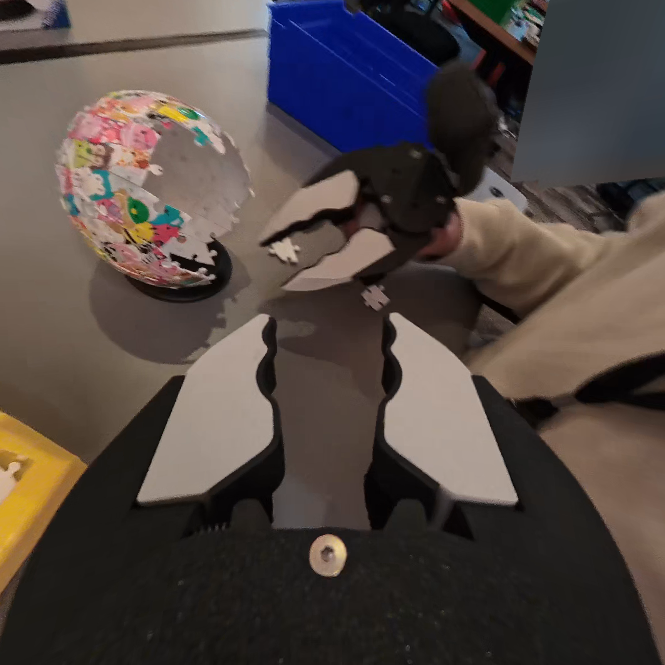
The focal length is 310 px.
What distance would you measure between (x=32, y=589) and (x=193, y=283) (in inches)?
8.22

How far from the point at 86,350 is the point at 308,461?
0.607 feet

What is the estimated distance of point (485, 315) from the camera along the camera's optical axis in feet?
1.474

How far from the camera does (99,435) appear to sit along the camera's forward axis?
205 mm

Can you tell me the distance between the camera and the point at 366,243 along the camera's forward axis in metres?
0.246

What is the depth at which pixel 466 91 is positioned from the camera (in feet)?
0.531

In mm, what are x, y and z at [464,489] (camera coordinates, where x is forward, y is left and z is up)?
(61, -26, -31)

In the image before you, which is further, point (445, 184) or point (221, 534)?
point (445, 184)

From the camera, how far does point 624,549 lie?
17.6 cm

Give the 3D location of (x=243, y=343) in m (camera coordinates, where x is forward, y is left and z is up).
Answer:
(0.105, 0.030, -0.004)

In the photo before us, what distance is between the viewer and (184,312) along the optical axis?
0.269 meters

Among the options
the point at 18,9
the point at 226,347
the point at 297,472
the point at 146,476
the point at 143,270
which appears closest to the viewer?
the point at 146,476

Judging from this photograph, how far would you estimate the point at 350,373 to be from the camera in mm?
296

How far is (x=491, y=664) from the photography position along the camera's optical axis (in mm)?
38

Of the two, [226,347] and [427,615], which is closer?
[427,615]

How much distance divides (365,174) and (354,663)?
270 mm

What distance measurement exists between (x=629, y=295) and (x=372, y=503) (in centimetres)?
25.3

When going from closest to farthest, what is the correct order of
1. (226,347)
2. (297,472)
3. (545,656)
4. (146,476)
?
1. (545,656)
2. (146,476)
3. (226,347)
4. (297,472)

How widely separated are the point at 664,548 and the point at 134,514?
0.824 ft

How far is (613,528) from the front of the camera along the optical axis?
18.4cm

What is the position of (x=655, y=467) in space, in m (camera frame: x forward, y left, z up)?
(0.183, -0.193, -0.081)

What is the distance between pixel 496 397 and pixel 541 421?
22.8 cm
